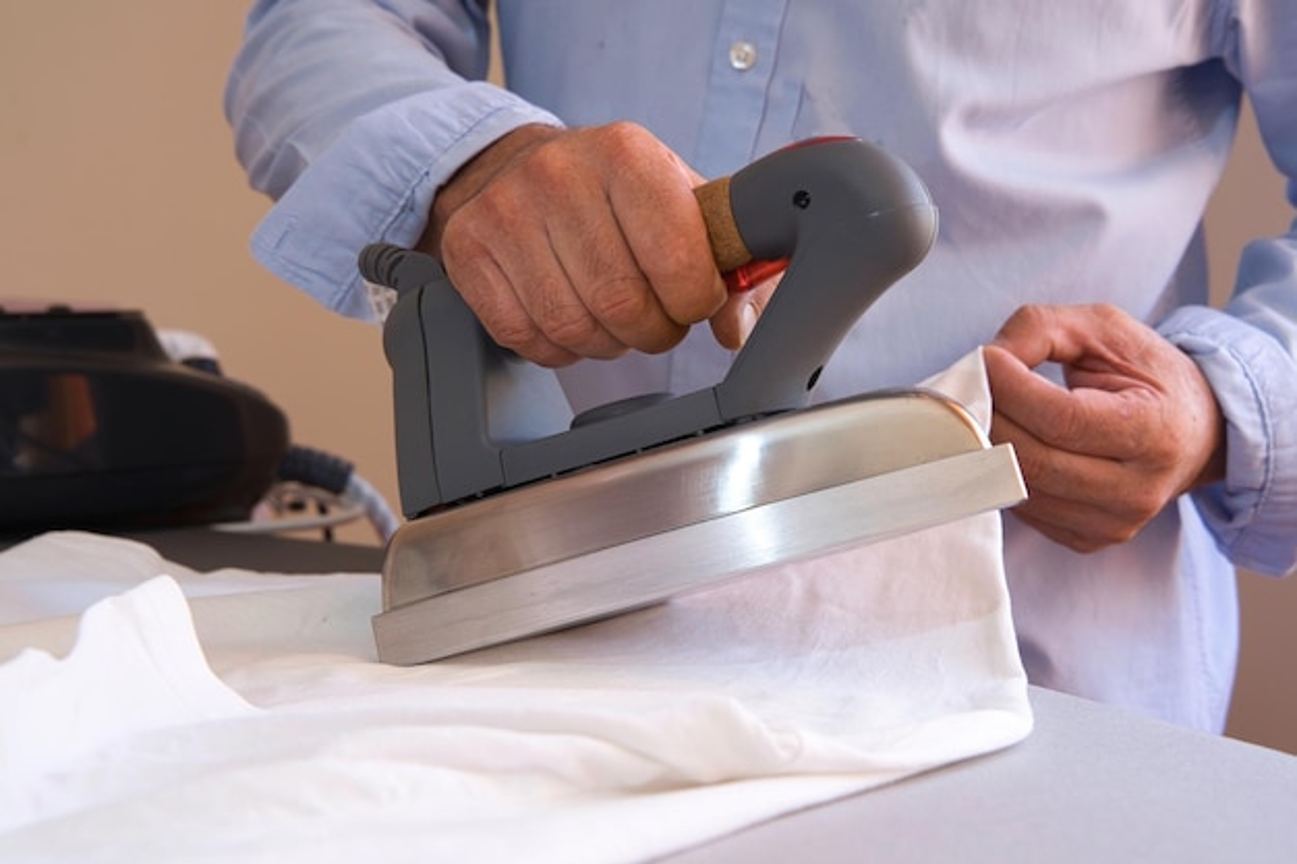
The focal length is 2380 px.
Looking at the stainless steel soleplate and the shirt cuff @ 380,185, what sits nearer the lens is the stainless steel soleplate.
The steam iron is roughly 13.2 cm across.
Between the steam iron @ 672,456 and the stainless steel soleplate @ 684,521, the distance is 2.2 cm.
